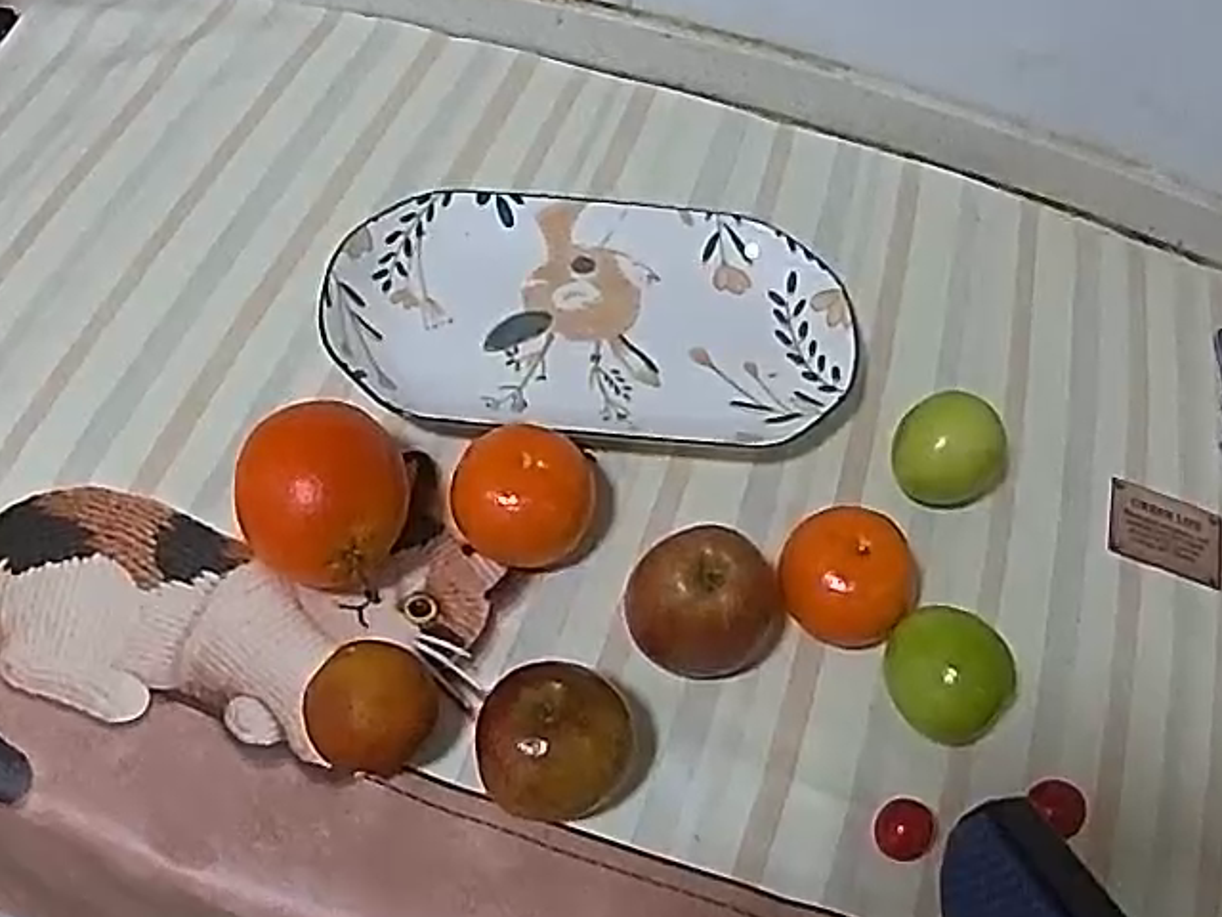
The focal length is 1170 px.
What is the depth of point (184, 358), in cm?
60.2
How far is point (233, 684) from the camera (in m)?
0.501
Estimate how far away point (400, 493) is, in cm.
50.5
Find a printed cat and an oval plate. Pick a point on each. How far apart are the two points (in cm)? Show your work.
Printed cat: at (104, 604), depth ≈ 52.2 cm
Oval plate: at (474, 312), depth ≈ 60.9 cm
Gap in the image plane ≈ 22.5 cm
Depth gap = 60.9 − 52.2 = 8.7 cm
Distance = √(gap in the image plane² + depth gap²) = √(22.5² + 8.7²) = 24.1 cm
